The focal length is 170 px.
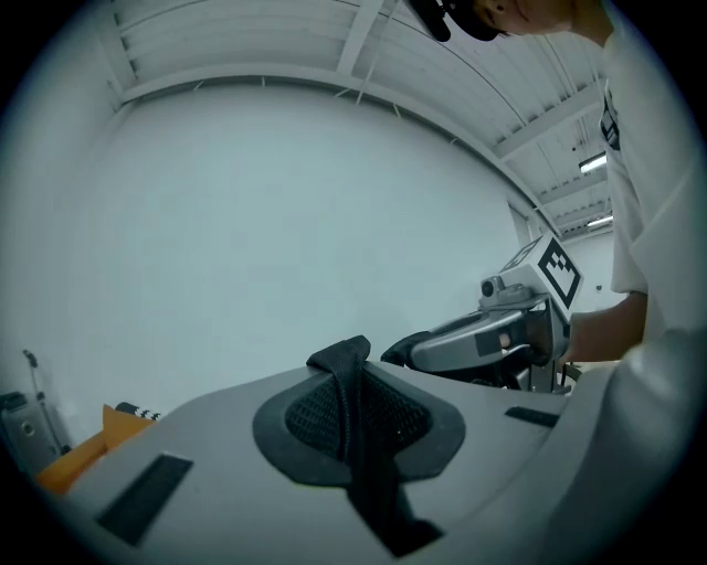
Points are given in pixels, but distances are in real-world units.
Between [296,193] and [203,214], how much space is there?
0.480 m

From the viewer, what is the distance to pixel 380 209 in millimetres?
947

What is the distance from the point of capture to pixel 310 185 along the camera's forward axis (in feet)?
2.700

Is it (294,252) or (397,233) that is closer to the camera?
(294,252)

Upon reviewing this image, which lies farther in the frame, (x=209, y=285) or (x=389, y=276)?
(x=389, y=276)

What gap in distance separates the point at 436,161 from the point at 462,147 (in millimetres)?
818

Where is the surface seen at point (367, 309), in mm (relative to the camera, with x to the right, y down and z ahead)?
(62, 144, 819)

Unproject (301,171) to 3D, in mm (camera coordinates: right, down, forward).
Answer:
(-300, -612, 814)

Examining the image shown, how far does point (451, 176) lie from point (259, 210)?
5.247 ft

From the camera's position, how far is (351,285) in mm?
814

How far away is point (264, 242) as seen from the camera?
706 mm

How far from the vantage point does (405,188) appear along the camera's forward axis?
104.9cm

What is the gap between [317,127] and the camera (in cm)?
89.6

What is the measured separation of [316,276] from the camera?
2.507 feet

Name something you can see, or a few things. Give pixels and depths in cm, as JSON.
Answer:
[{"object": "pale wall", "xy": [275, 220], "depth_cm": 73.7}]

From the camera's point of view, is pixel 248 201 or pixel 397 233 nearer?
pixel 248 201

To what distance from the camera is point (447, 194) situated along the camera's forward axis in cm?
120.3

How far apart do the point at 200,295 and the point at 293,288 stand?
0.423 m
